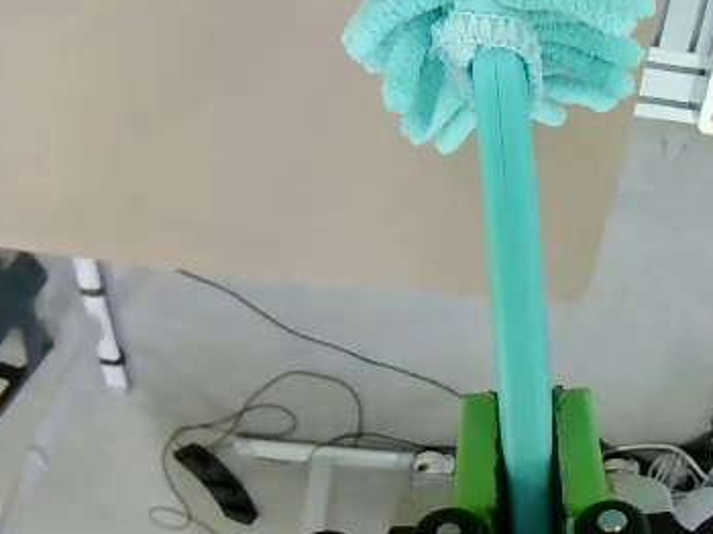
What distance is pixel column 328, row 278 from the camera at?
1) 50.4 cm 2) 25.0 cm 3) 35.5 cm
1

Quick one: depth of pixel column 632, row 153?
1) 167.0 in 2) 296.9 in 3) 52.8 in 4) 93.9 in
3

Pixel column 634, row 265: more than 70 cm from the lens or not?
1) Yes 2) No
1

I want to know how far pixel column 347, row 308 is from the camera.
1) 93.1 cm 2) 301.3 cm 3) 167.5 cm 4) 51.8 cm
3

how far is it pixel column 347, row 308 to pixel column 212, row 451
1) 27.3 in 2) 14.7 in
1

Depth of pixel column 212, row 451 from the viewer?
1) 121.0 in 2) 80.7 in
2

